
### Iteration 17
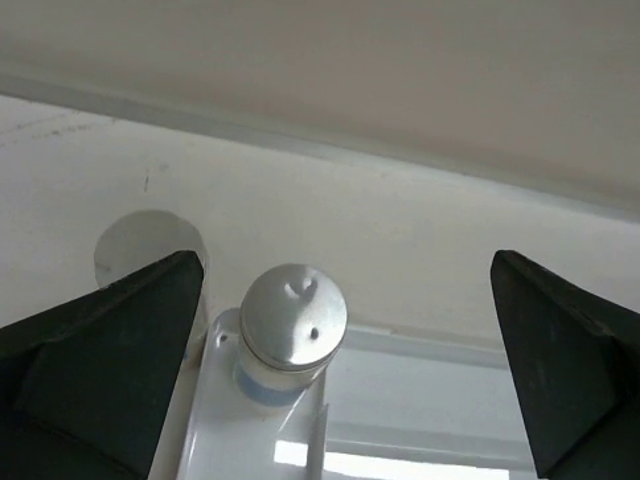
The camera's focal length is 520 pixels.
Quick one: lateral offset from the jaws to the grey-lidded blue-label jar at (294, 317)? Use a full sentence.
To be in line with the grey-lidded blue-label jar at (294, 317), the fingertips should slide 0.030 m to the left.

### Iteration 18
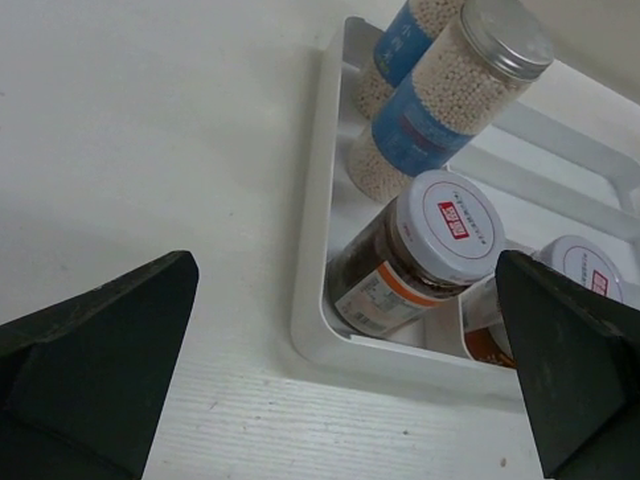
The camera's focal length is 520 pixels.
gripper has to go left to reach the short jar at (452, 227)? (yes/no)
no

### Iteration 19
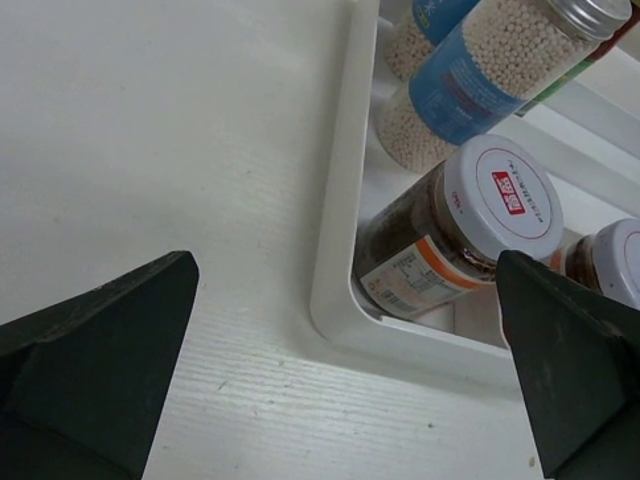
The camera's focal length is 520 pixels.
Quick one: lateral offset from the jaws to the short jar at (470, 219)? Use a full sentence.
In the left-right direction, the short jar at (470, 219) is displaced from the claw by 0.049 m to the right.
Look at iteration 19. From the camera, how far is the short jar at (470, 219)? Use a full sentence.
The distance from the camera to the short jar at (470, 219) comes out to 0.210 m.
